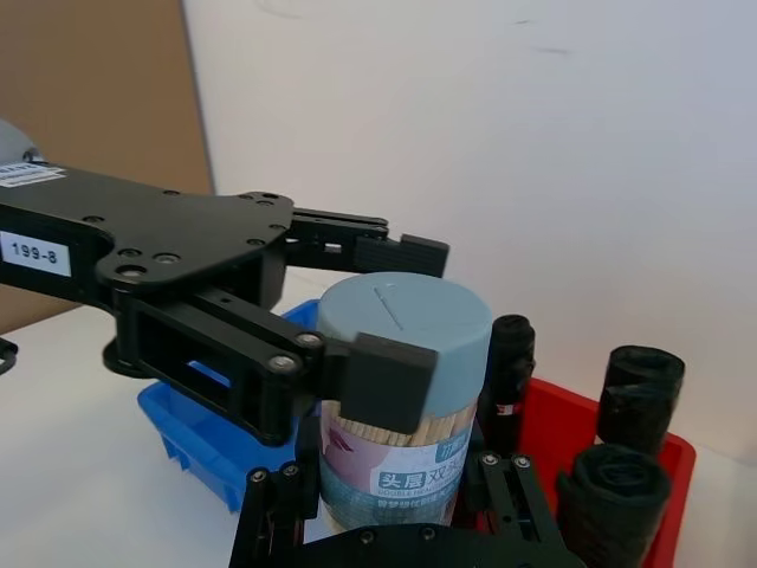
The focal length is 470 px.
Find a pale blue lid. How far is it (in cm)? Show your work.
Position in the image: (419, 310)
Edge pixels: (353, 277), (482, 380)
Span in the image = √((482 - 353)² + (380 - 277)²) = 165 px
Physical span ≈ 4.6 cm
Distance = focal length × physical span / span in the image = 470 × 4.6 / 165 = 13.1 cm
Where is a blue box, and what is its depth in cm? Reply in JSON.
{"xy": [208, 449], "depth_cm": 37.3}
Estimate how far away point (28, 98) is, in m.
0.61
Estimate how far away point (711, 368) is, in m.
0.43
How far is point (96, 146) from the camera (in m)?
0.68
